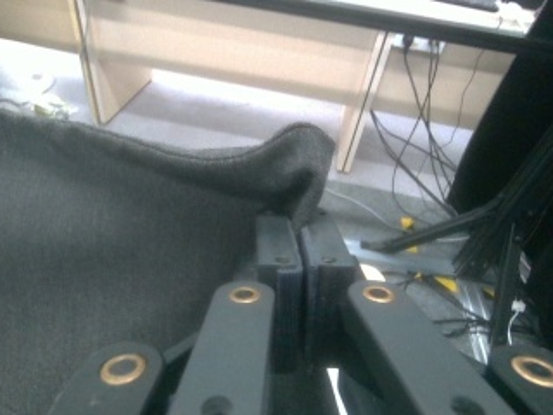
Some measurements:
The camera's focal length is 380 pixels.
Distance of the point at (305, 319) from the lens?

about 0.09 metres

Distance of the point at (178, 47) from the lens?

about 1.56 metres

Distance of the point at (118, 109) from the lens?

about 1.91 metres

